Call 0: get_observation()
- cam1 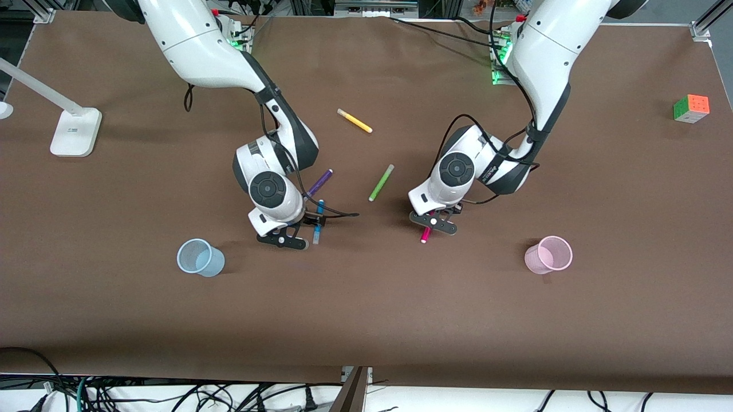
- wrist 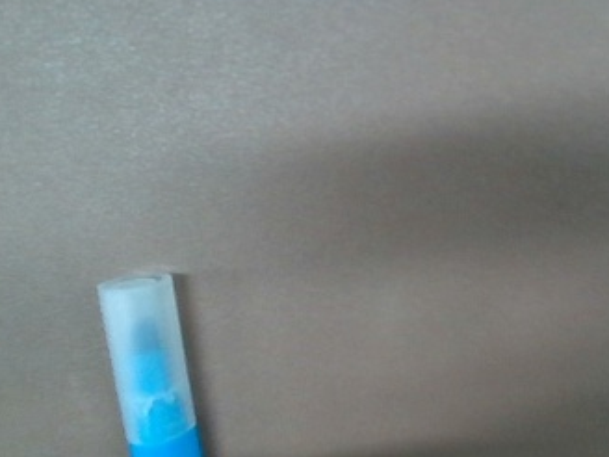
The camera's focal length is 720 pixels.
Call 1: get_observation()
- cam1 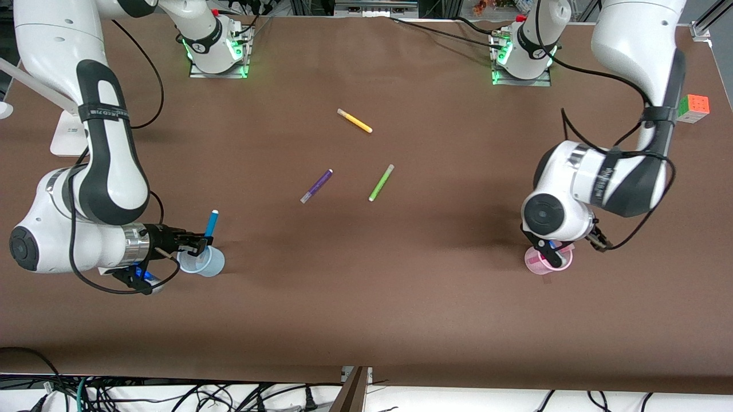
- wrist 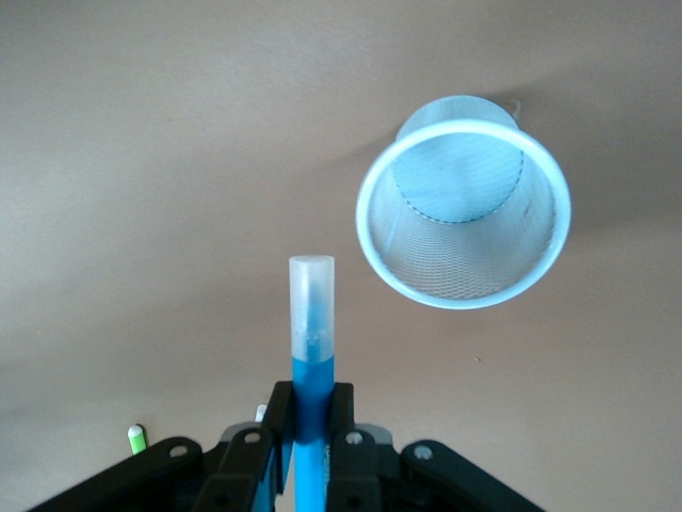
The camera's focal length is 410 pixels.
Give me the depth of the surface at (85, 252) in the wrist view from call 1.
Around 38.2 centimetres
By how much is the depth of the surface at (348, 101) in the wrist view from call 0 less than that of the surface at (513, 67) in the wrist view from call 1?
7.3 centimetres
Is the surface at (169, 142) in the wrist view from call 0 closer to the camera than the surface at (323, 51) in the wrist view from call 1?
Yes
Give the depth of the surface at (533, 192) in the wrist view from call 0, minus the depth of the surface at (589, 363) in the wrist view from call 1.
-15.5 centimetres
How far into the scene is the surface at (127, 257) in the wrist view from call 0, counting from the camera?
Around 16.7 centimetres
